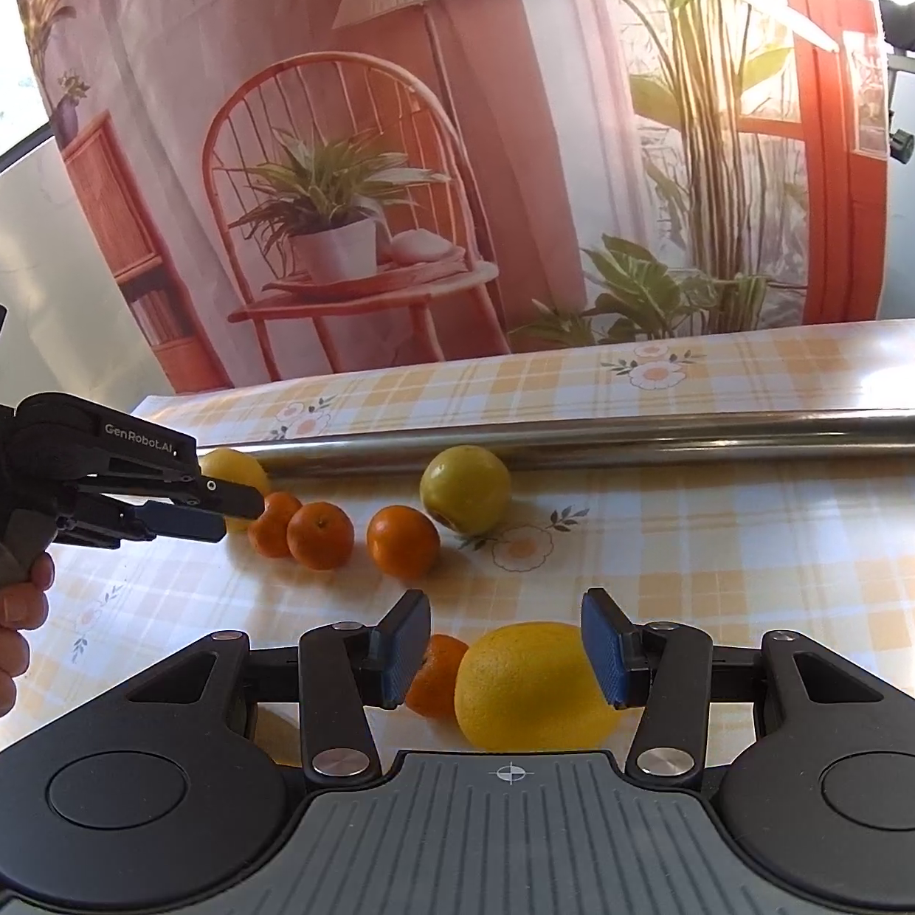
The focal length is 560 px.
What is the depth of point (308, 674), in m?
0.077
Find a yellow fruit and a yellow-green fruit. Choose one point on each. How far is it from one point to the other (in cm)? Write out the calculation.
Yellow fruit: at (527, 690), depth ~ 17.2 cm
Yellow-green fruit: at (465, 486), depth ~ 26.8 cm
Gap across the image ~ 7.0 cm
Depth gap = 26.8 - 17.2 = 9.6 cm
Straight-line distance = sqrt(gap across the image**2 + depth gap**2) = sqrt(7.0**2 + 9.6**2) = 11.9 cm
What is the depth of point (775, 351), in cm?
35.9
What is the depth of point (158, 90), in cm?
53.9
